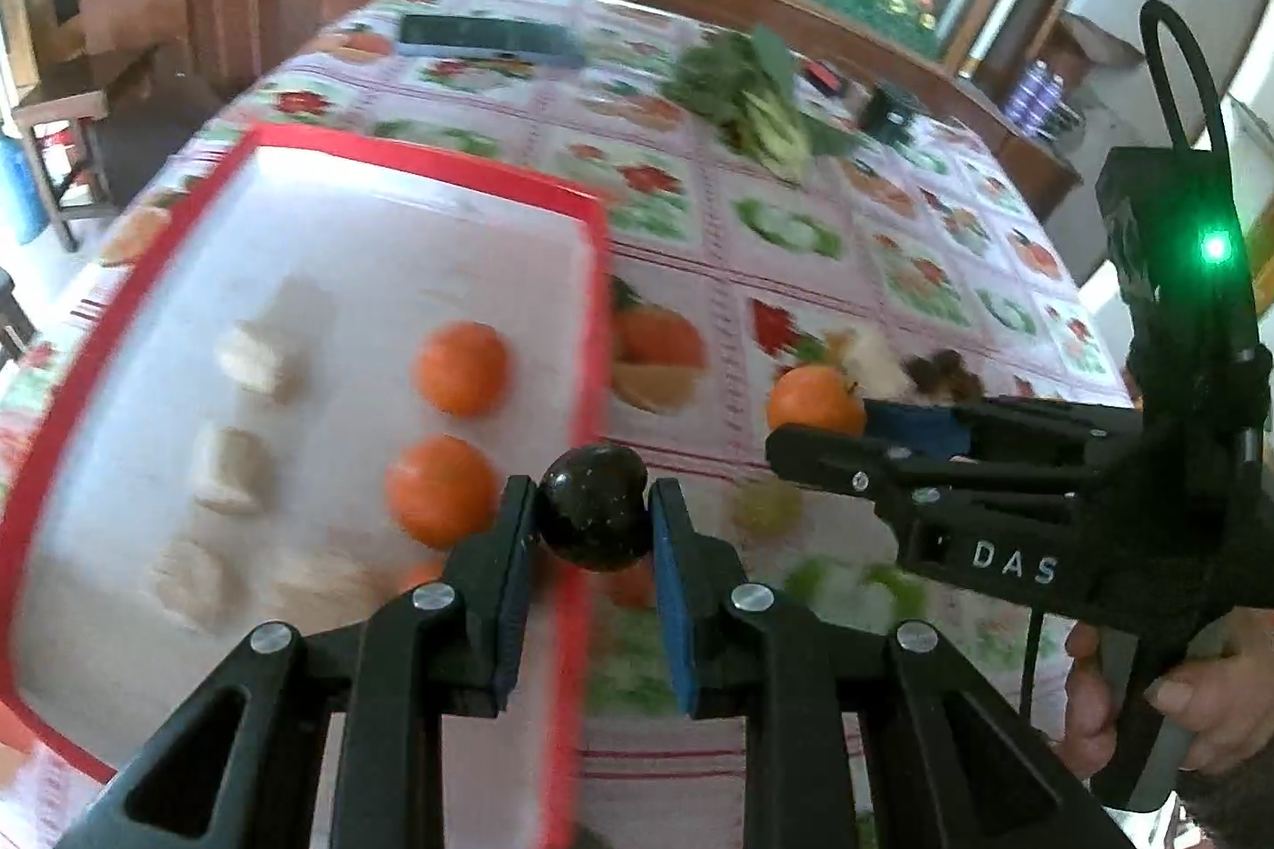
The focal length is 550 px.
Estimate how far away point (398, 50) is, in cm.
36.8
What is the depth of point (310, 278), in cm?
22.1
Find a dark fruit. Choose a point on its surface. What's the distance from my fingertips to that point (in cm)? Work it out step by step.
Where the fingertips would meet: pixel (592, 493), depth ≈ 13.1 cm
Dark fruit: pixel (591, 513), depth ≈ 11.1 cm
Forward = object depth − fingertip depth = 11.1 − 13.1 = -2.0 cm
Right of the fingertips ≈ 0.0 cm
Down from the fingertips ≈ -0.1 cm
Straight-line distance = √(forward² + right² + down²) = √((-2.0)² + 0.0² + (-0.1)²) = 2.0 cm
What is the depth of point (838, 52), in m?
1.110
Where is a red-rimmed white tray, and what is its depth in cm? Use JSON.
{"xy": [373, 239], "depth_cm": 24.5}
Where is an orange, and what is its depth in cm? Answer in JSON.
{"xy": [443, 486], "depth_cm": 15.6}
